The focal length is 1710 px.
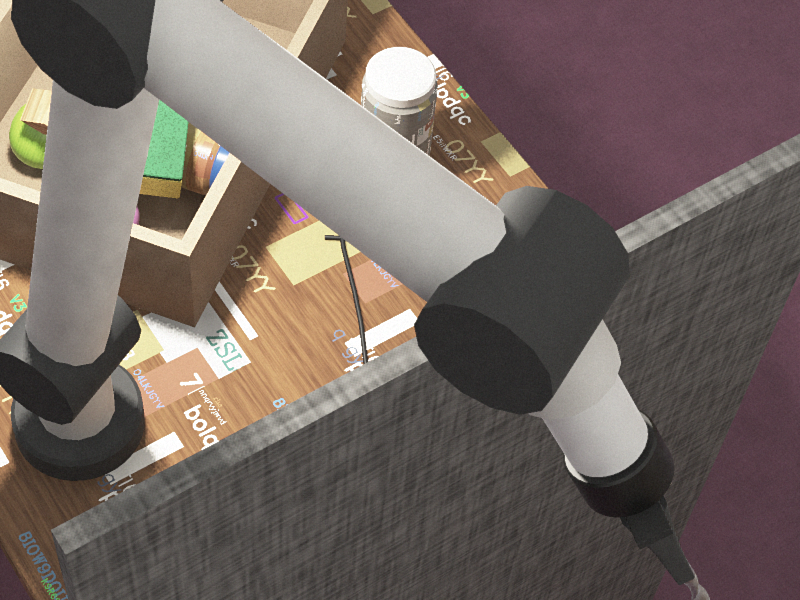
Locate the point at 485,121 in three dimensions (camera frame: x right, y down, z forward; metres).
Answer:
(0.090, -0.189, 1.808)

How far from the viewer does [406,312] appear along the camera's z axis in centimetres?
166.9

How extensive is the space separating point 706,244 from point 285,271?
526 millimetres

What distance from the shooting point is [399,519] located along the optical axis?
4.431ft

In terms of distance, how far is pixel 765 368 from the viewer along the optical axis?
2.386 m

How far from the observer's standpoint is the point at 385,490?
1.288 meters

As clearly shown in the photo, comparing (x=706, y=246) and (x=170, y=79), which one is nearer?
(x=170, y=79)

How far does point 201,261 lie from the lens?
5.218 feet

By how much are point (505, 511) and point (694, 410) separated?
219 millimetres

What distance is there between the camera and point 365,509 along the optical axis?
1.293 meters

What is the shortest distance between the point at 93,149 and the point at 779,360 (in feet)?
4.862

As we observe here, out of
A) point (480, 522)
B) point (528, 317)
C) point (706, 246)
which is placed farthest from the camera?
point (480, 522)

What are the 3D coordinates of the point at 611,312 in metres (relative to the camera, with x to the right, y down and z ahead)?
(0.159, 0.009, 1.282)

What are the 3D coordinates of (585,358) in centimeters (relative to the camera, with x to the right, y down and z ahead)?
(10.8, 3.4, 99.4)

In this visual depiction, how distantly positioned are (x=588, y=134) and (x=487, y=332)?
1.692 meters

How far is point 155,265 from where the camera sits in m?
1.579

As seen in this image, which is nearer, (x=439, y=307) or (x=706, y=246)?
(x=439, y=307)

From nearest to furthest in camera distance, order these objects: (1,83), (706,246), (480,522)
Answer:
(706,246), (480,522), (1,83)

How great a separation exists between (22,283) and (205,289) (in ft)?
0.599

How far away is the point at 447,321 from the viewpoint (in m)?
0.961

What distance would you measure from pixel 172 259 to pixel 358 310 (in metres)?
0.201

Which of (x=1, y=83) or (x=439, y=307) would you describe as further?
(x=1, y=83)

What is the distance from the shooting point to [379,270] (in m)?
1.695
